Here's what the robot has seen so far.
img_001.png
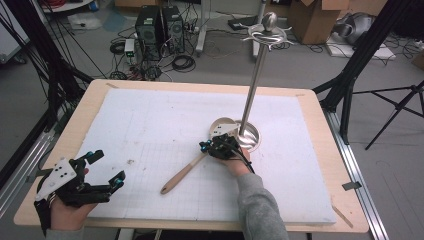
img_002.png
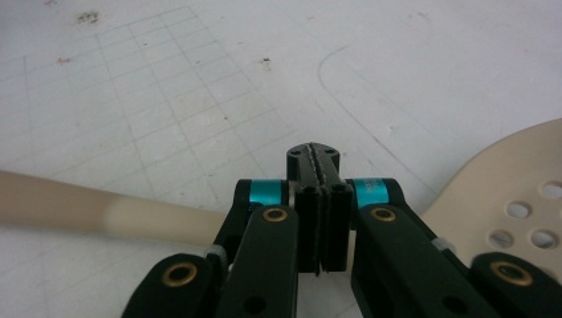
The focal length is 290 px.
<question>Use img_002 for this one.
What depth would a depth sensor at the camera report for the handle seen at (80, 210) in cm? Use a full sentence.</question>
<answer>The camera sees the handle seen at (80, 210) at a depth of 11.5 cm.</answer>
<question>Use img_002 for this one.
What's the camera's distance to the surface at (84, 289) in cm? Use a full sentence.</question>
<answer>The camera sees the surface at (84, 289) at a depth of 10.7 cm.</answer>
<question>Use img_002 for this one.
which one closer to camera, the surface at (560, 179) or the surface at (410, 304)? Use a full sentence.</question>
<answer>Of the surface at (560, 179) and the surface at (410, 304), the lower depth value goes to the surface at (410, 304).</answer>
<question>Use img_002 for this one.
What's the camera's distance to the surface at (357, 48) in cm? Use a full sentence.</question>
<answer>Judging by eye, the surface at (357, 48) is 18.5 cm from the camera.</answer>
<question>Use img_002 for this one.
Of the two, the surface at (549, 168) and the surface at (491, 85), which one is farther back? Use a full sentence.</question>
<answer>Comparing how far the surface at (549, 168) and the surface at (491, 85) are from the camera, the farther is the surface at (491, 85).</answer>
